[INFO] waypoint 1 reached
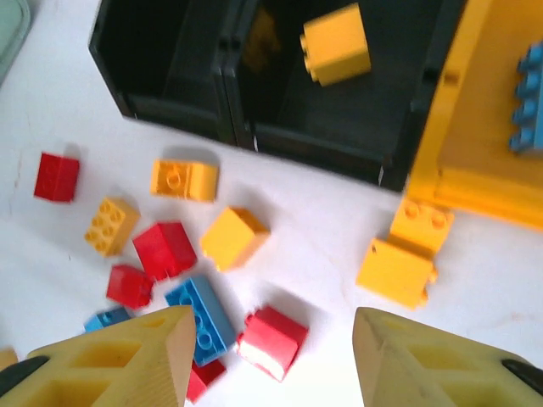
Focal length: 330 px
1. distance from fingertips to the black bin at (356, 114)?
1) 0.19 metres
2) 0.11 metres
1
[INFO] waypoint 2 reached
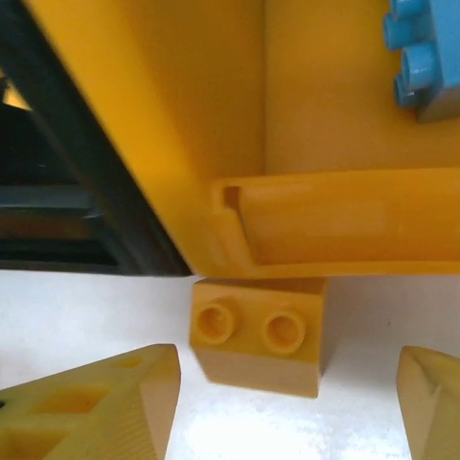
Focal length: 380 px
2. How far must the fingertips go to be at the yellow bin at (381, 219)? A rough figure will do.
0.05 metres.
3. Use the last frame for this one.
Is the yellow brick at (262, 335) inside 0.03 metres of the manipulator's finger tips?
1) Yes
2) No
1
